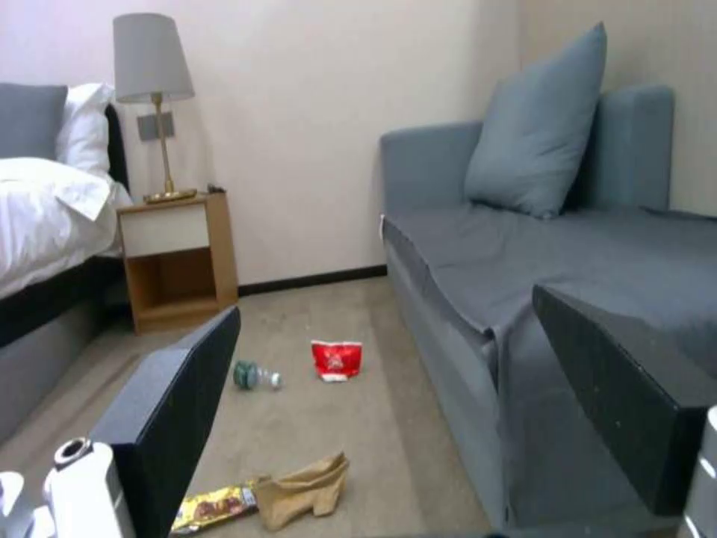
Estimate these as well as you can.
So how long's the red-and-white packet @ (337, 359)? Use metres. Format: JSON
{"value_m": 0.14}

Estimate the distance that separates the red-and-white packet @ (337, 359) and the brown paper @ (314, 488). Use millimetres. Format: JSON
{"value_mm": 447}

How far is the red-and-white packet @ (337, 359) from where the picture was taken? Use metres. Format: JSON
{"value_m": 1.15}

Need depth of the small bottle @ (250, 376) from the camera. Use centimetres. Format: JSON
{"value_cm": 114}

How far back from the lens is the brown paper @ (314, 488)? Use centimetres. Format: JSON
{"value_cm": 72}

